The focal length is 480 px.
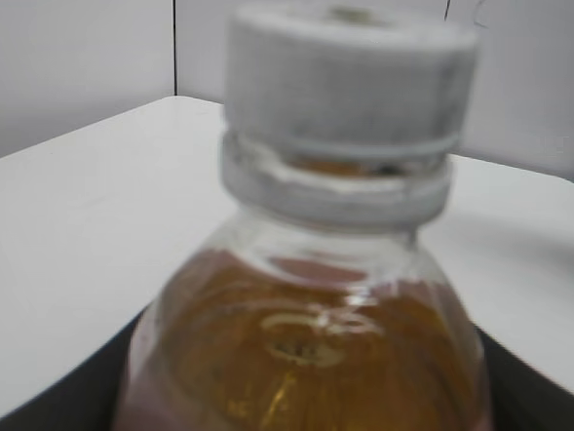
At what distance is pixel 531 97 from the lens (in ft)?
1.895

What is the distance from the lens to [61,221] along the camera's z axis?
411 mm

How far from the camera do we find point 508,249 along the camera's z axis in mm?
439

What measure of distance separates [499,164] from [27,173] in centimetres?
55.3

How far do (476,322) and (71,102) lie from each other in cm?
54.1

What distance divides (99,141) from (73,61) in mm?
119

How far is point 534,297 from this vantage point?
379 mm

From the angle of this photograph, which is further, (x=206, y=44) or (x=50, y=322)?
(x=206, y=44)

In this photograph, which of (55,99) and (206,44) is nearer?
(55,99)

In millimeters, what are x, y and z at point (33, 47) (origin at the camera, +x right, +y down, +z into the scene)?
(-292, -194, 550)

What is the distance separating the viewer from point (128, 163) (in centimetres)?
52.6

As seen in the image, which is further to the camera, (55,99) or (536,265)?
(55,99)

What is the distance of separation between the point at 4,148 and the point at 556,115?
0.656 m

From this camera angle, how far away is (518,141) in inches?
23.87

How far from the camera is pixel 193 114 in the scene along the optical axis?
0.687 m

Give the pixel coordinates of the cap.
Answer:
[350, 83]

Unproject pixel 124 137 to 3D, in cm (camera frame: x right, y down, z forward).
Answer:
(-20.0, -9.6, 58.8)

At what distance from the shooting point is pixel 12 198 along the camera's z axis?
0.437 meters
